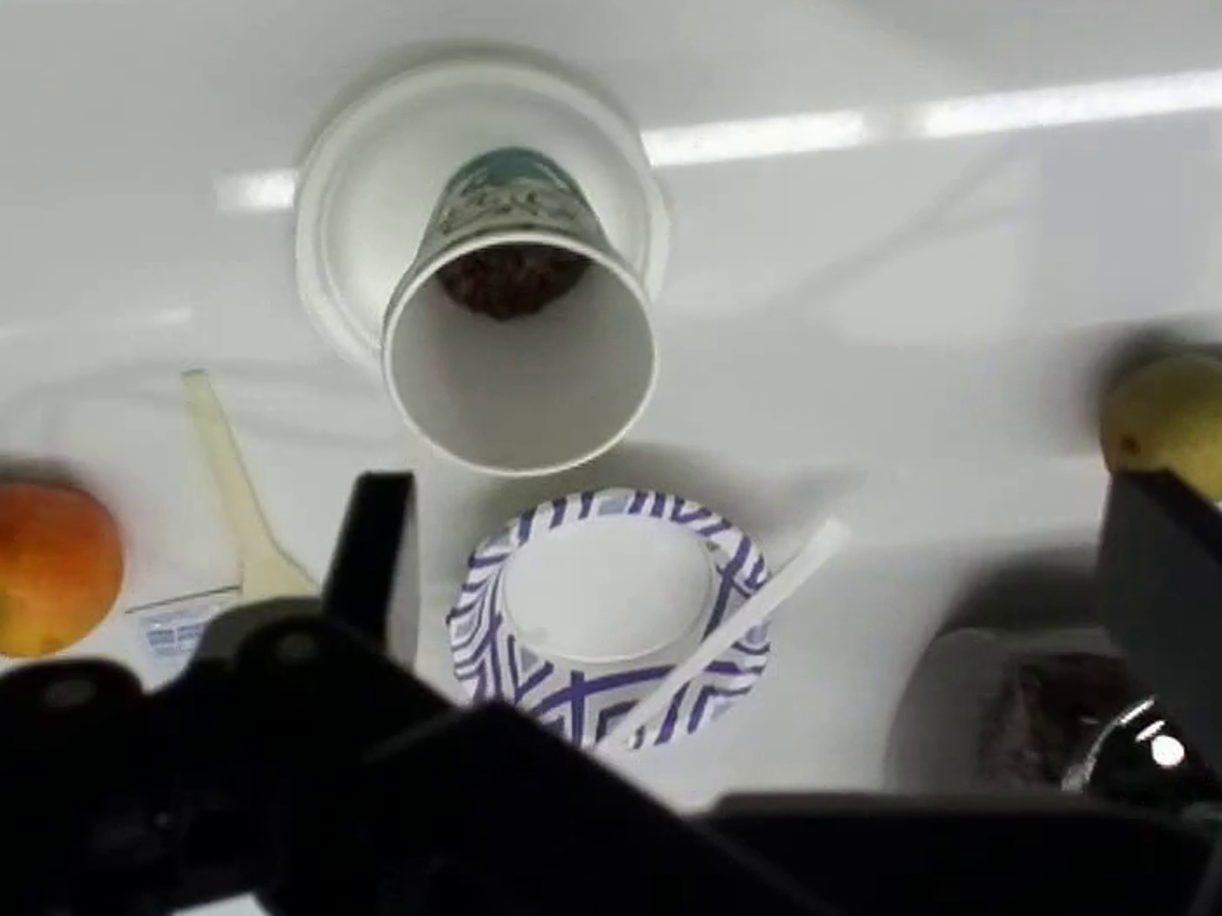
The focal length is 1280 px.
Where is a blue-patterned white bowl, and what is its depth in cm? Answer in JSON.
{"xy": [572, 692], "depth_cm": 61.6}
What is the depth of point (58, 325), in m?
0.53
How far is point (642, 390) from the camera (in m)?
0.42
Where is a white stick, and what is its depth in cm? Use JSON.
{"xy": [828, 539], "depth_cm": 56.4}
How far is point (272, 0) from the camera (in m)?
0.46
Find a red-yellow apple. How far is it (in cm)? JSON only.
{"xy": [23, 557], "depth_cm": 51.9}
